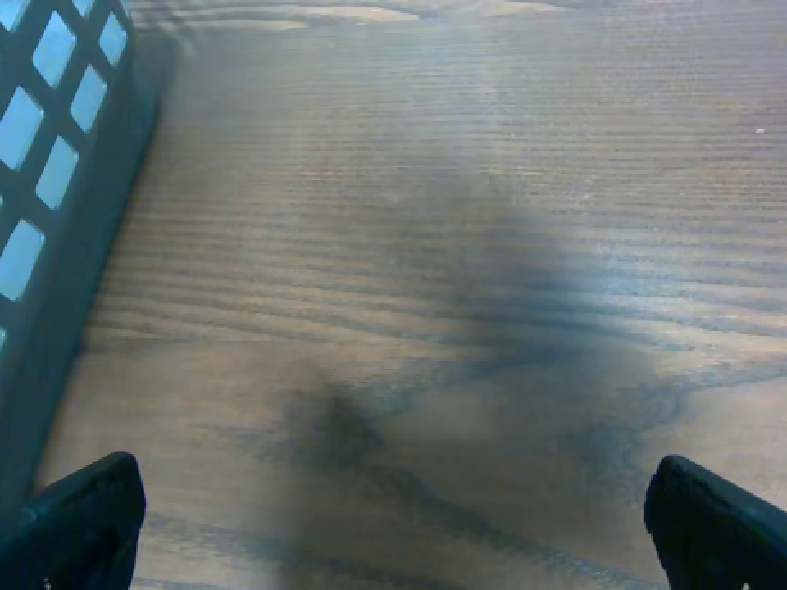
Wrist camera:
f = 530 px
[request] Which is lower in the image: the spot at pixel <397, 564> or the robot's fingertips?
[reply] The spot at pixel <397, 564>
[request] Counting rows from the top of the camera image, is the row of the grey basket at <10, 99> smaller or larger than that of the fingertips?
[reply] Smaller
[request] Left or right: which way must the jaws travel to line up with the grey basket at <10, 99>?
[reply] Left
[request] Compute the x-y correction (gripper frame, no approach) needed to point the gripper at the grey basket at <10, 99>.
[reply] Left by 11.7 centimeters and up by 5.5 centimeters
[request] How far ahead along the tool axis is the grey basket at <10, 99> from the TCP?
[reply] 10.2 centimeters
